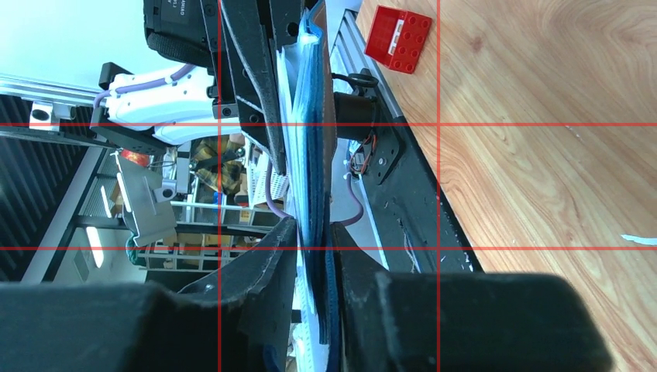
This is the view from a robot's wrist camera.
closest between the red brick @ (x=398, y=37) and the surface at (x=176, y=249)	red brick @ (x=398, y=37)
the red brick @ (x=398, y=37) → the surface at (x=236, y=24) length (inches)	10.2
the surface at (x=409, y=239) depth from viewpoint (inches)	14.5
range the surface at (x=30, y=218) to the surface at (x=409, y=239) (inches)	185.9
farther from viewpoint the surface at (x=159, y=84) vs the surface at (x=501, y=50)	surface at (x=159, y=84)
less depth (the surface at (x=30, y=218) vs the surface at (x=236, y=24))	surface at (x=236, y=24)
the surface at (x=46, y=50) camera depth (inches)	25.4
